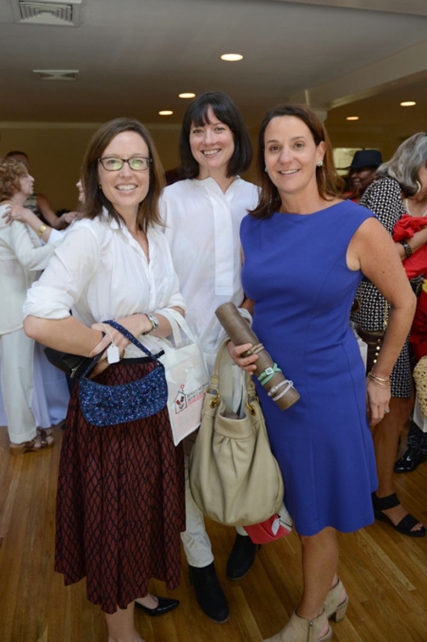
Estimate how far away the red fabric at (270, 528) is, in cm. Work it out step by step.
Opposite edges: (249, 537), (291, 521)
Real size ≈ 14.6 cm
Apparent size = √((291 − 249)² + (537 − 521)²) = 45 px
Focal length ≈ 530 px
Depth = focal length × real size ÷ apparent size = 530 × 14.6 ÷ 45 = 172.0 cm
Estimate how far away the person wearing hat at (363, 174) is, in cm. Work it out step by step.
Opposite edges: (376, 149), (351, 199)
Real size ≈ 41.8 cm
Apparent size = √((376 − 351)² + (199 − 149)²) = 56 px
Depth = focal length × real size ÷ apparent size = 530 × 41.8 ÷ 56 = 395.6 cm
